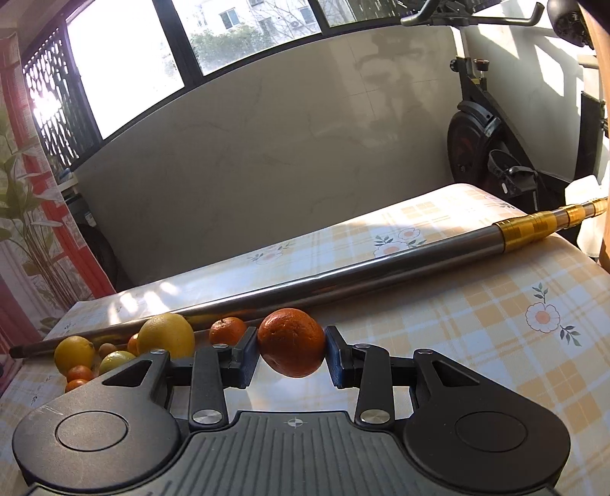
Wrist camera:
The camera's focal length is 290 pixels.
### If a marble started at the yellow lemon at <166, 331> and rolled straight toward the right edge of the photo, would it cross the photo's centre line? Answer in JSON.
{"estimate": "yes"}

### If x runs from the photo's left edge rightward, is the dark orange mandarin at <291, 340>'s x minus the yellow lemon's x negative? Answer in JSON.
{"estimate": "no"}

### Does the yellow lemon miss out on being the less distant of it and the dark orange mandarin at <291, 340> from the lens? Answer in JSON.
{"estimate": "yes"}

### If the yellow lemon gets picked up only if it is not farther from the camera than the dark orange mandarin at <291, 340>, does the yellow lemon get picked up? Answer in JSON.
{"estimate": "no"}

